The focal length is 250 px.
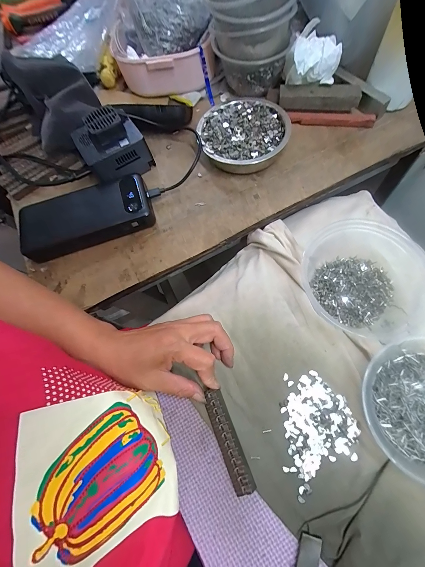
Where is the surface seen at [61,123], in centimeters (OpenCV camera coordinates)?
(-18.7, -20.5, 36.2)

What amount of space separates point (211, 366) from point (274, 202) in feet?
0.714

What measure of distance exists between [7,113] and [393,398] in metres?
0.634

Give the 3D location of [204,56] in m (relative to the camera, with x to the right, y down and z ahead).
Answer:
(-0.005, -0.311, 0.364)

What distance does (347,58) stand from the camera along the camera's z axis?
0.349 m

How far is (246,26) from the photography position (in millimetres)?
302

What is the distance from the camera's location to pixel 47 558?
0.512 ft

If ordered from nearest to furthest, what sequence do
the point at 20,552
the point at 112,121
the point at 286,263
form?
the point at 20,552
the point at 286,263
the point at 112,121

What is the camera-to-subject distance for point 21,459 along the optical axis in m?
0.158

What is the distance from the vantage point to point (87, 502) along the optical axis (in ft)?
0.607

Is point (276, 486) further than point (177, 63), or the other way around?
point (177, 63)

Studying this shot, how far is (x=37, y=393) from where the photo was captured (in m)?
0.172

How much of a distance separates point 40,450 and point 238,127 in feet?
1.257

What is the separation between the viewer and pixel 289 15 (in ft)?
1.007

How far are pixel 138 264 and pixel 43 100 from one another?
0.275 m

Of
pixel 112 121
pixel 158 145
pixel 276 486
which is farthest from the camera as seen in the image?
pixel 158 145

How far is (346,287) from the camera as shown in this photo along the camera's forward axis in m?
0.283

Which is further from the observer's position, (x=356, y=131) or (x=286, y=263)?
(x=356, y=131)

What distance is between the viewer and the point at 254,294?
1.004 feet

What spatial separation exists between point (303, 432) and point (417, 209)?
0.444 m

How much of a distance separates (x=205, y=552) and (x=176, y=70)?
57.0 centimetres

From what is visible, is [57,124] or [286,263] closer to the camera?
[286,263]

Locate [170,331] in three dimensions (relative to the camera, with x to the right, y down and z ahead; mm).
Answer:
(-36, 48, 251)
